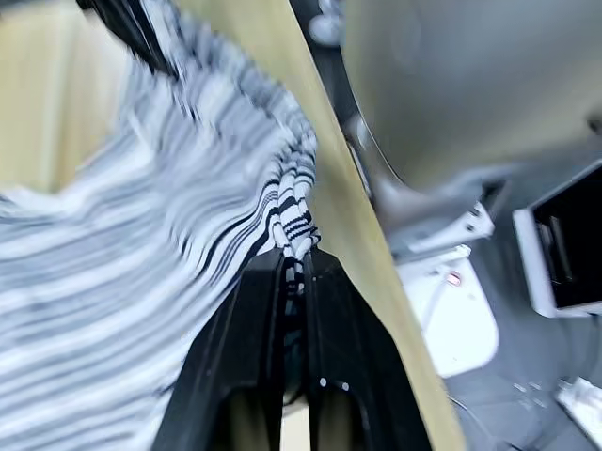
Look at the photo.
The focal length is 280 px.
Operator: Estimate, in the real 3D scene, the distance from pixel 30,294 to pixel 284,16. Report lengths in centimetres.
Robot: 32.5 cm
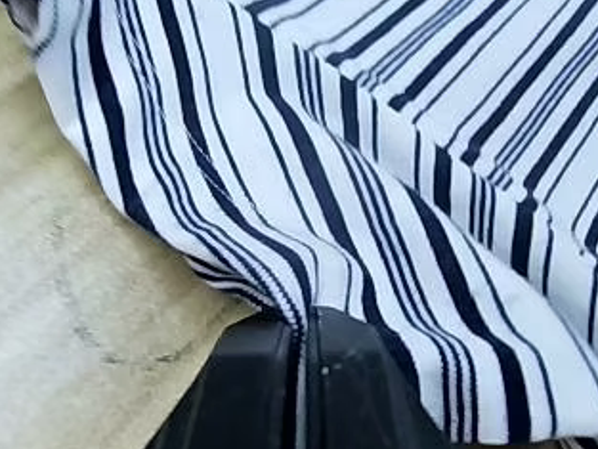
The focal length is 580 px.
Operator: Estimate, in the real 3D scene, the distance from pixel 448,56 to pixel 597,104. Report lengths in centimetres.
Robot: 4.7 cm
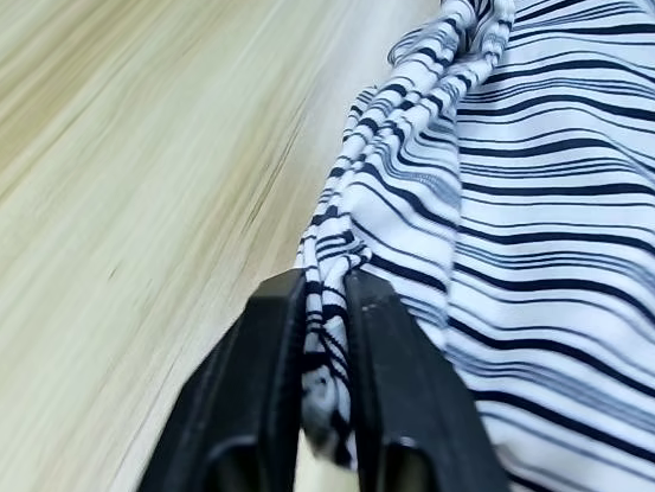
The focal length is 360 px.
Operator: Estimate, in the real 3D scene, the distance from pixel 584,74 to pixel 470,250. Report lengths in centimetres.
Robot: 10.8 cm
